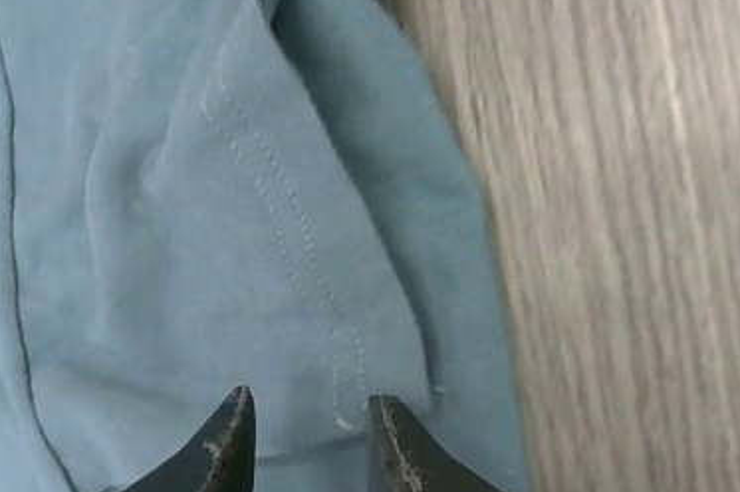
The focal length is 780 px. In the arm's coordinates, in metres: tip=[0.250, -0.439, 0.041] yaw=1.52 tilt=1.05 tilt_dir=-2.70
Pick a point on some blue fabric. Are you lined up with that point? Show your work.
Blue fabric: at (159, 173)
Going straight down, the gripper lands at: (353, 401)
Offset right in the image ≈ -0.043 m
Offset up in the image ≈ 0.049 m
Image right, in the arm's axes = (cos(yaw), sin(yaw)) = (cos(1.52), sin(1.52)) = (0.051, 0.999)
Image up, in the arm's axes = (-sin(yaw), cos(yaw)) = (-0.999, 0.051)
Move = offset right · image right + offset up · image up = -0.043 · (0.051, 0.999) + 0.049 · (-0.999, 0.051) = (-0.051, -0.040) m
Goal = tip + move = (0.250, -0.439) + (-0.051, -0.040) = (0.199, -0.479) m
Distance to move = √((-0.051)² + (-0.040)²) = 0.065 m
Lined up (within 0.02 m)? 0.065 ≥ 0.02, so no
